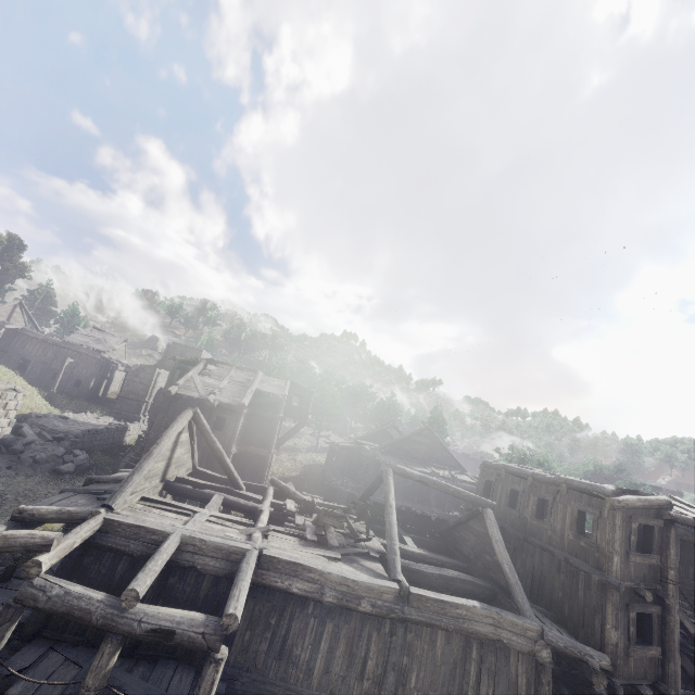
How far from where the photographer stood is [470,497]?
51.7ft

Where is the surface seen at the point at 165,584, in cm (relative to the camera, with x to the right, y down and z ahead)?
(-510, 666, 975)

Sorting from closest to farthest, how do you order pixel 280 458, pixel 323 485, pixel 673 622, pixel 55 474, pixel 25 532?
pixel 25 532 < pixel 673 622 < pixel 55 474 < pixel 323 485 < pixel 280 458

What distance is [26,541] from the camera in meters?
7.94

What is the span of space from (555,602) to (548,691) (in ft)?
13.4

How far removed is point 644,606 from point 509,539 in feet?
18.9

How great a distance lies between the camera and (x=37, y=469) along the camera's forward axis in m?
20.3

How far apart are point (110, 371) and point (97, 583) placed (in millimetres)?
45272

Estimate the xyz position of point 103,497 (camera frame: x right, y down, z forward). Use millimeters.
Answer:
(-7799, 4812, 11117)

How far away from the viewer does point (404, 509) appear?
17453mm

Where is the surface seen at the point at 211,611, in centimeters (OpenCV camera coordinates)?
(-382, 741, 973)

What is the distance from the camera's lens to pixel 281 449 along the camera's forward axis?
43.2 meters

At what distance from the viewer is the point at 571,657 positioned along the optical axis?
35.4ft

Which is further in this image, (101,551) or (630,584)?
(630,584)

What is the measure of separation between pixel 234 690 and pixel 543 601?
481 inches

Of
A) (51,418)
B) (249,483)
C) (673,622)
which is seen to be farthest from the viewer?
(51,418)

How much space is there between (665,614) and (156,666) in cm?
1621

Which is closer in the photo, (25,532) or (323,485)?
(25,532)

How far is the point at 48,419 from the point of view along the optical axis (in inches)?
1005

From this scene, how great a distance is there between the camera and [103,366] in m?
44.7

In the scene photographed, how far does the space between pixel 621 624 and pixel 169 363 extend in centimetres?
4737

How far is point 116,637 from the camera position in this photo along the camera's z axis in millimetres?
7555

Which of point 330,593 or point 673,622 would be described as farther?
point 673,622
